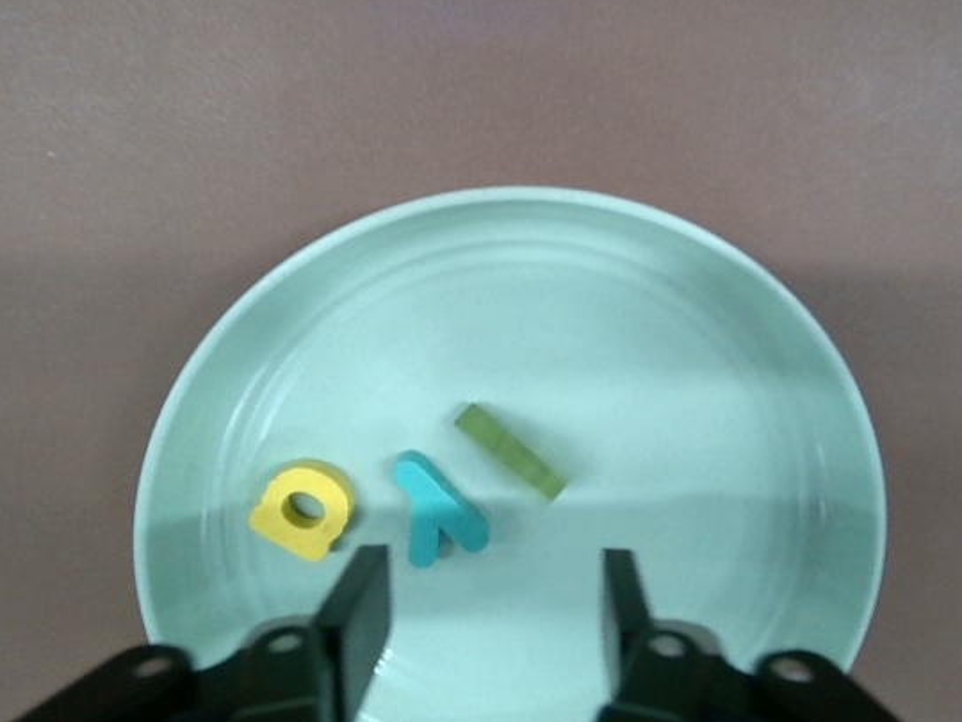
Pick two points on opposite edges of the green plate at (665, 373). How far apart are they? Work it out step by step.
True size ≈ 19.0 cm
Opposite edges: (143, 474), (880, 474)
Size in the image = 880 - 143 = 737 px
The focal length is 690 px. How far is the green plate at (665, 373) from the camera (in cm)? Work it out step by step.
Depth = focal length · true size / size in the image = 690 · 19.0 / 737 = 17.8 cm
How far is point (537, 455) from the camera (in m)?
0.199
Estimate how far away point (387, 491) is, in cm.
19.8
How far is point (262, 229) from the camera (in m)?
0.186
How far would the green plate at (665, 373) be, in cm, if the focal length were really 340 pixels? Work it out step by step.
Depth = focal length · true size / size in the image = 340 · 19.0 / 737 = 8.8 cm
